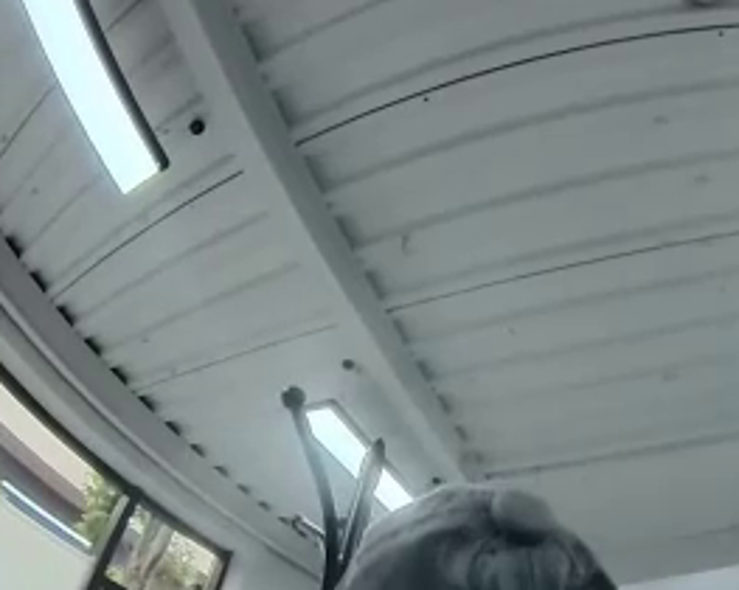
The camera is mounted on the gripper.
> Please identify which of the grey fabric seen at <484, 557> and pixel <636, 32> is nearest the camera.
Should be the grey fabric seen at <484, 557>.
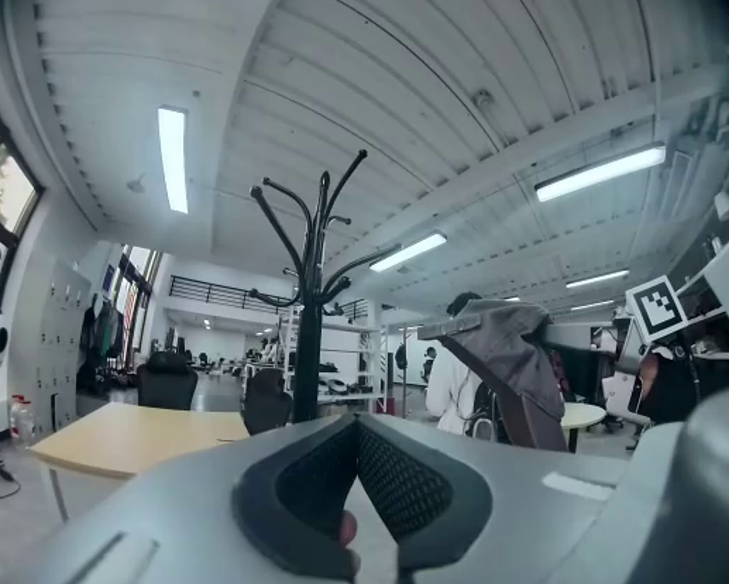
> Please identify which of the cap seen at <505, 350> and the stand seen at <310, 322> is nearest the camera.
Should be the cap.
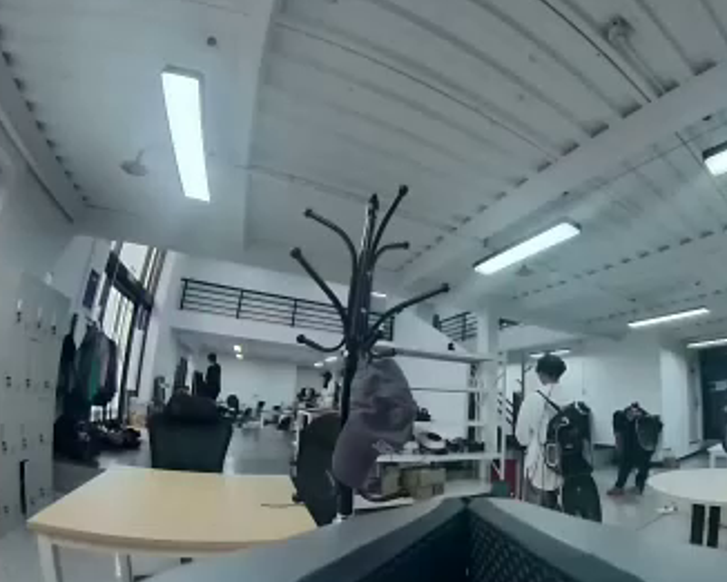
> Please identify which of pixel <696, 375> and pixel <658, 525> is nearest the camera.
Should be pixel <658, 525>.
